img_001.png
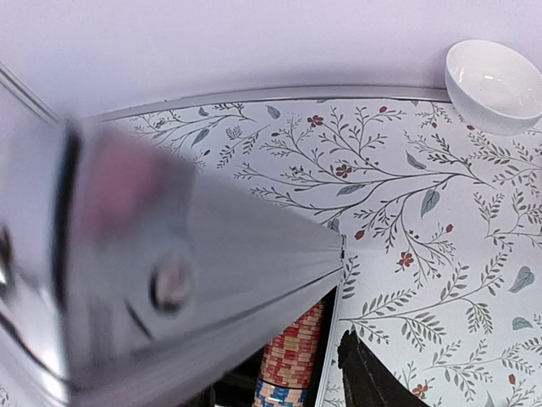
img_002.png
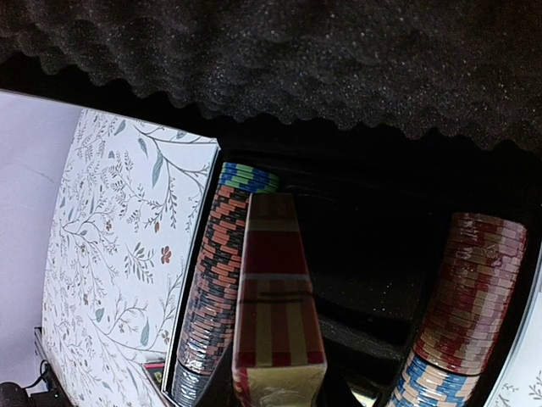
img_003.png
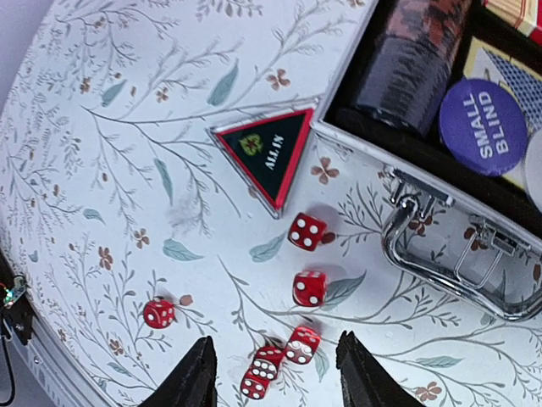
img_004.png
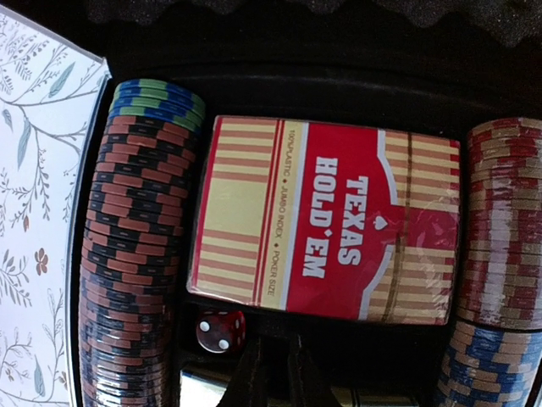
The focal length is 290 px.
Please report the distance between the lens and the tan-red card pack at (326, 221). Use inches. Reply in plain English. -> By my estimate, the tan-red card pack at (326, 221) is 3.6 in from the camera.
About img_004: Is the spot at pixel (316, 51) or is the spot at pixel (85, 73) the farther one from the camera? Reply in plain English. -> Of the spot at pixel (316, 51) and the spot at pixel (85, 73), the one sitting further away is the spot at pixel (85, 73).
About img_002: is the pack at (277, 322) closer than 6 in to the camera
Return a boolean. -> true
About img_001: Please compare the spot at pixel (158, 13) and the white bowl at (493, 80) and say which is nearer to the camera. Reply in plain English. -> Of the two, the spot at pixel (158, 13) and the white bowl at (493, 80), the one nearest the camera is the white bowl at (493, 80).
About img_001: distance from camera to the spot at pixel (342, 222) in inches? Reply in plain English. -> The scene depth at the spot at pixel (342, 222) is 10.2 in.
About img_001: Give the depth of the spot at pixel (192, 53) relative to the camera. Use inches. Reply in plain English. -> The spot at pixel (192, 53) appears at a camera distance of 13.9 in.
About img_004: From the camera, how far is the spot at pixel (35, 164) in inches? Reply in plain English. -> Measured from the camera, the spot at pixel (35, 164) is 5.9 in away.
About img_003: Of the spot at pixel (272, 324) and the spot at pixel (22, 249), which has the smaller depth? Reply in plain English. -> The spot at pixel (272, 324) and the spot at pixel (22, 249) differ in depth, and the closer of them is the spot at pixel (272, 324).
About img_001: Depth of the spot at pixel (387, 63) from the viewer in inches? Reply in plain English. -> The spot at pixel (387, 63) appears at a camera distance of 11.9 in.
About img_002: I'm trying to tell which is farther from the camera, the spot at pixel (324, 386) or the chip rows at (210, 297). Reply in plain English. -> Out of the spot at pixel (324, 386) and the chip rows at (210, 297), the one further from the camera is the chip rows at (210, 297).
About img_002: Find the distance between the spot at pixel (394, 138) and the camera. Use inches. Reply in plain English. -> The camera is separated from the spot at pixel (394, 138) by 4.8 in.
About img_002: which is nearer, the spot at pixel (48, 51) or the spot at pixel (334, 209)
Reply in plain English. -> Comparing how far the spot at pixel (48, 51) and the spot at pixel (334, 209) are from the camera, the nearer is the spot at pixel (48, 51).
